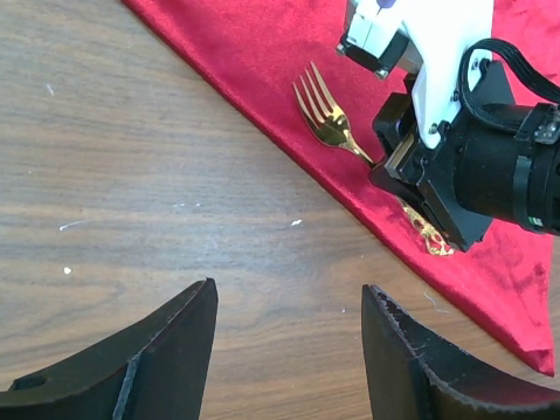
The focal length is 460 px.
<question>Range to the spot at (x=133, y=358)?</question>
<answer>about 8.6 cm</answer>
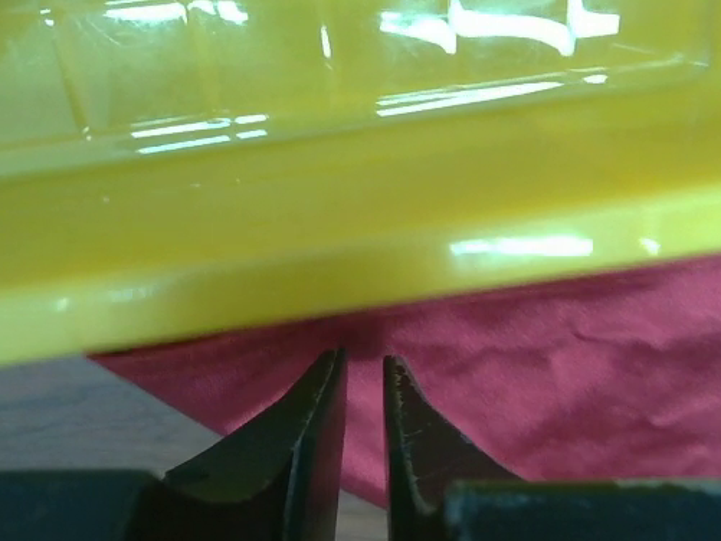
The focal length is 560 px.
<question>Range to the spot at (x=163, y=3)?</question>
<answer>about 12.4 cm</answer>
